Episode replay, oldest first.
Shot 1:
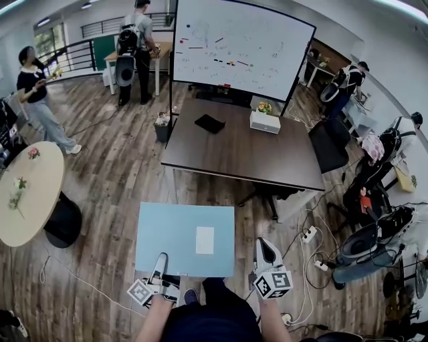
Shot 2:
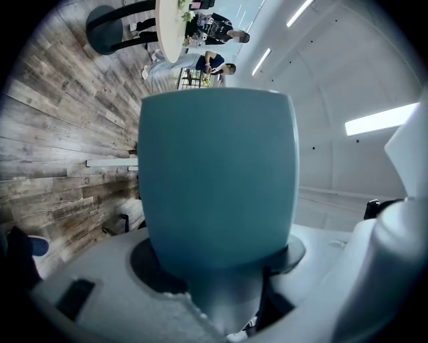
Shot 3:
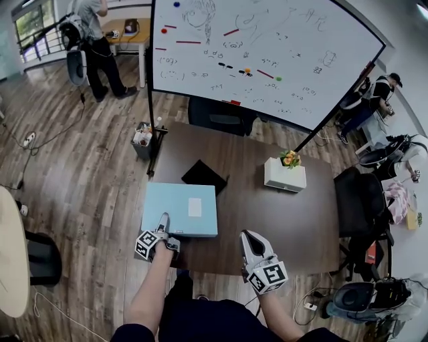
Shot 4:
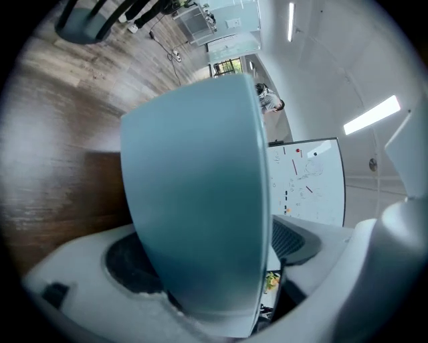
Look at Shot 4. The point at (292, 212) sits 2.3ft from the camera.
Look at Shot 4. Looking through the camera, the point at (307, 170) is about 2.2ft away.
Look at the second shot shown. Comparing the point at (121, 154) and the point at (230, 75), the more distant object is the point at (230, 75).
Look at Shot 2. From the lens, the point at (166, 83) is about 7.5ft away.
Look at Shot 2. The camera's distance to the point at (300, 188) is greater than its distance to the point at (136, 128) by 3.1ft.
